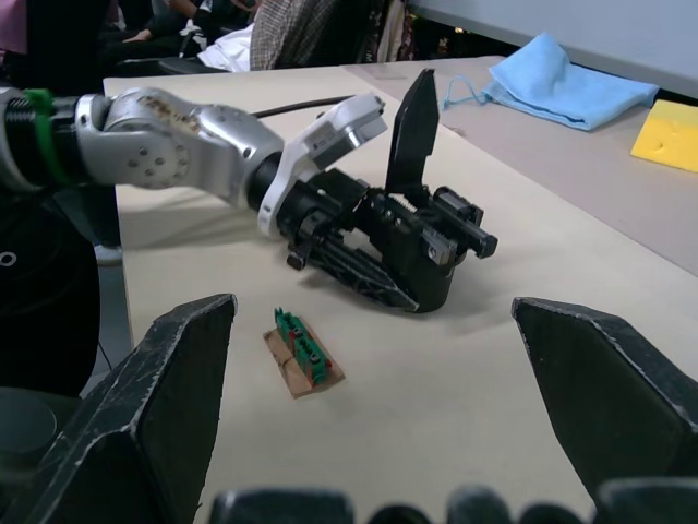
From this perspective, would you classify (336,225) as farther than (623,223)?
No

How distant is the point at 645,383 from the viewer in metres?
0.064

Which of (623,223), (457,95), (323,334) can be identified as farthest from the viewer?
(457,95)

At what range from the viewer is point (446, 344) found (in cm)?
24.7

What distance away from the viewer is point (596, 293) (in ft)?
0.950

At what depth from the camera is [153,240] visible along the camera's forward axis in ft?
1.031

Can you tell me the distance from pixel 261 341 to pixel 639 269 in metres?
0.276

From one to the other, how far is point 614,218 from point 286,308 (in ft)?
0.984

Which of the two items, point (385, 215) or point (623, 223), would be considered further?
point (623, 223)

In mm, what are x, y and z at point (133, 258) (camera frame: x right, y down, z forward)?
(-151, -2, 296)

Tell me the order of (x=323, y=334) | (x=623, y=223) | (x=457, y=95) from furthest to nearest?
(x=457, y=95)
(x=623, y=223)
(x=323, y=334)

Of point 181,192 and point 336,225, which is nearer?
point 336,225

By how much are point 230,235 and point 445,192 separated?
0.539 feet

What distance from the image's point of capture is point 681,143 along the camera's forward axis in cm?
46.8

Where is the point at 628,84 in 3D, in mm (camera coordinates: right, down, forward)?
(439, -278, 673)

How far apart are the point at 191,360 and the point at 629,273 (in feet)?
1.076

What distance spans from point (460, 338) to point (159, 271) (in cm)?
20.0

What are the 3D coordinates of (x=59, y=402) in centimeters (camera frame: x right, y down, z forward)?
(-23.8, 11.5, 34.6)

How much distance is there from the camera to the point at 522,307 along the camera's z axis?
100mm

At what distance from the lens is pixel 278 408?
20.9cm

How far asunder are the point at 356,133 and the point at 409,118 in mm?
33

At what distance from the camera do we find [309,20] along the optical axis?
1.160 m

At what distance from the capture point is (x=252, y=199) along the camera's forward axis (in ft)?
0.952
